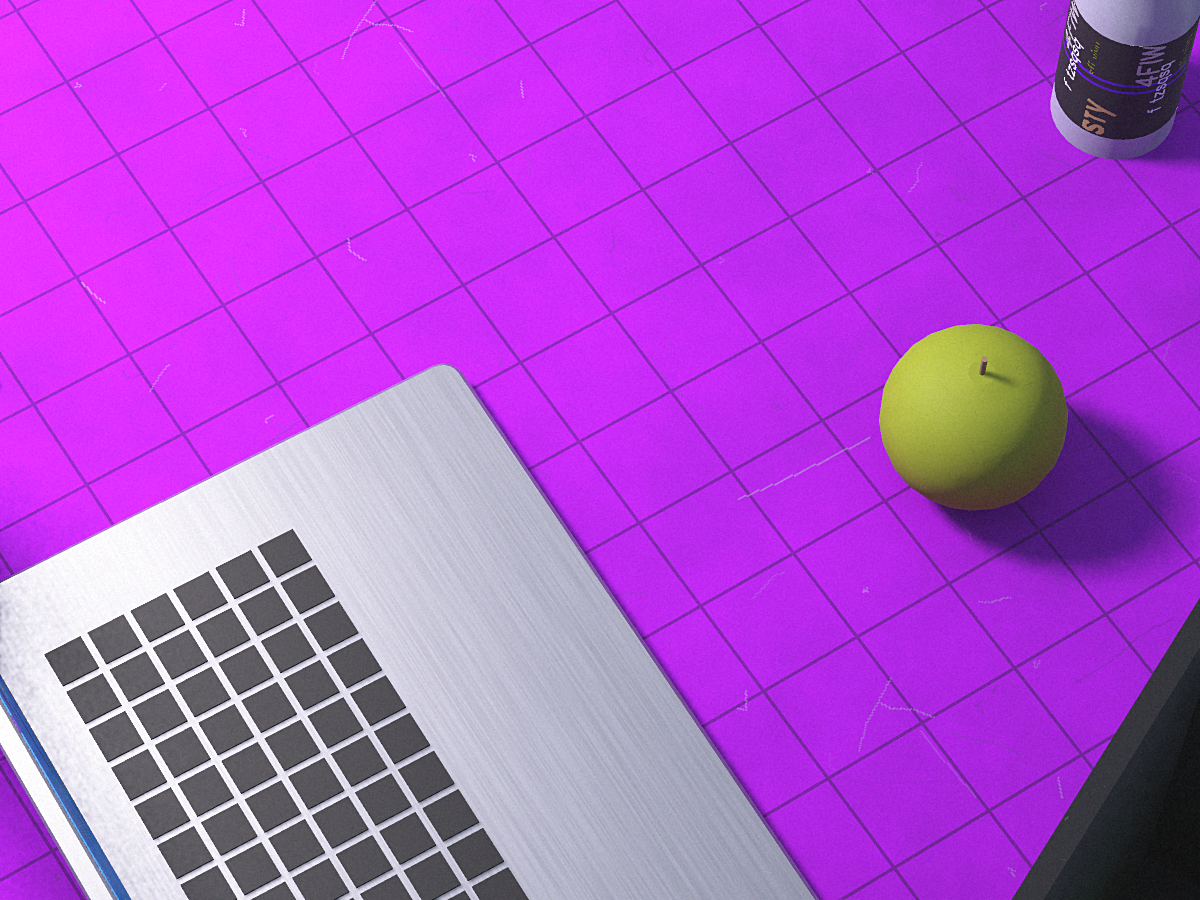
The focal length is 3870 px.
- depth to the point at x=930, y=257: 5 ft
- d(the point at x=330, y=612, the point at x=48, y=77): 1 ft
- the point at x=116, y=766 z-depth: 5 ft
